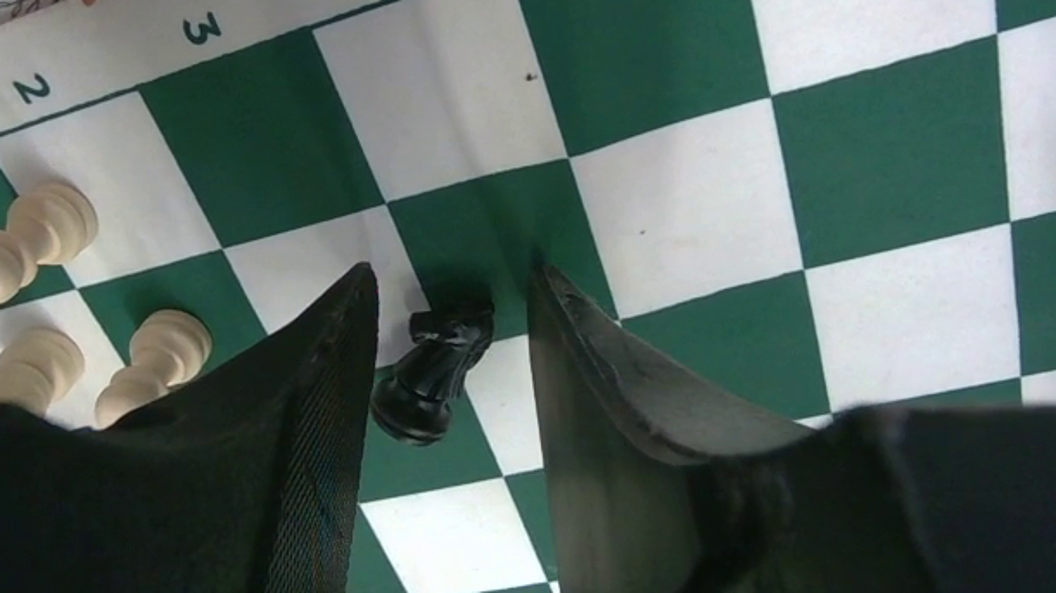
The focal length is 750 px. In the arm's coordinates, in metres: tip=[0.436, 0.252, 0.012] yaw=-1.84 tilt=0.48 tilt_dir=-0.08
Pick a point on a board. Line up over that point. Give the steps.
Board: at (702, 49)
Spot straight below the gripper: (455, 275)
Error right in the picture: about 0.044 m
Error up in the picture: about 0.046 m
Picture right, in the arm's axes = (cos(yaw), sin(yaw)) = (cos(-1.84), sin(-1.84)) = (-0.266, -0.964)
Picture up, in the arm's axes = (-sin(yaw), cos(yaw)) = (0.964, -0.266)
Move = error right * picture right + error up * picture up = 0.044 * (-0.266, -0.964) + 0.046 * (0.964, -0.266) = (0.033, -0.055) m
Goal = tip + move = (0.436, 0.252) + (0.033, -0.055) = (0.469, 0.197) m
Distance to move = sqrt(0.033^2 + (-0.055)^2) = 0.064 m
Already lined up (within 0.02 m)? 0.064 >= 0.02, so no
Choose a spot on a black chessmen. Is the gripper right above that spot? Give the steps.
Black chessmen: at (412, 398)
Spot straight below the gripper: (455, 275)
Error right in the picture: about -0.007 m
Error up in the picture: about -0.020 m
Picture right, in the arm's axes = (cos(yaw), sin(yaw)) = (cos(-1.84), sin(-1.84)) = (-0.266, -0.964)
Picture up, in the arm's axes = (-sin(yaw), cos(yaw)) = (0.964, -0.266)
Move = error right * picture right + error up * picture up = -0.007 * (-0.266, -0.964) + (-0.020) * (0.964, -0.266) = (-0.017, 0.012) m
Goal = tip + move = (0.436, 0.252) + (-0.017, 0.012) = (0.419, 0.264) m
Distance to move = sqrt((-0.017)^2 + 0.012^2) = 0.021 m
Lined up (within 0.02 m)? 0.021 >= 0.02, so no
